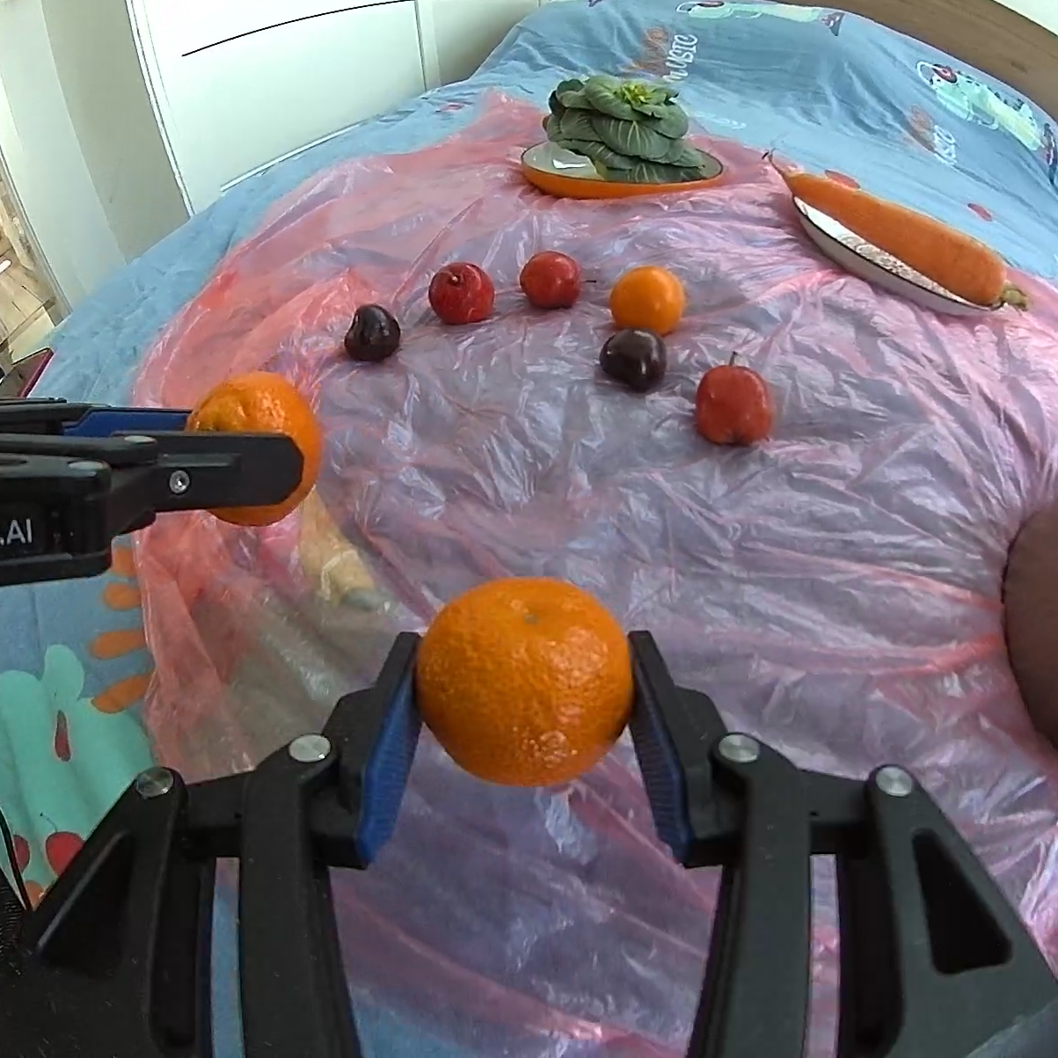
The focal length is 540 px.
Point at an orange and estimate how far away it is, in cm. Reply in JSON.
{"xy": [526, 690], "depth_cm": 9.1}
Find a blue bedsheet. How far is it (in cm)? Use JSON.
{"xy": [76, 686], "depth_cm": 16.0}
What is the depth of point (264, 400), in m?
0.136
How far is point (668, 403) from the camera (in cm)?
22.7
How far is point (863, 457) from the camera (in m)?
0.195
